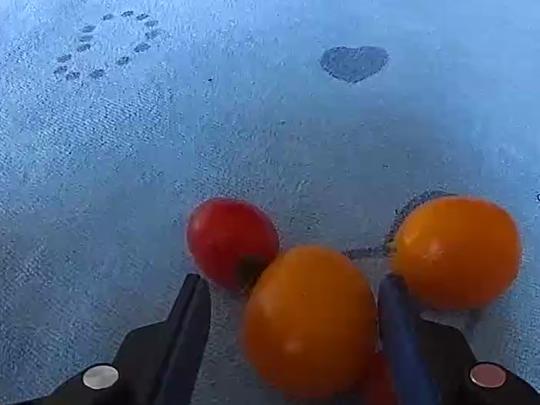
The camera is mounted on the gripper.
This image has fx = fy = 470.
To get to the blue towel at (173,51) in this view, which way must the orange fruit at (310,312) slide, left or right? left
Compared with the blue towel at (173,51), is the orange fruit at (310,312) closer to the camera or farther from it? closer
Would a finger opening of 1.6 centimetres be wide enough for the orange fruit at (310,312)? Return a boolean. False
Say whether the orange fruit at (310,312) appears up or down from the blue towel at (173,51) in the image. down
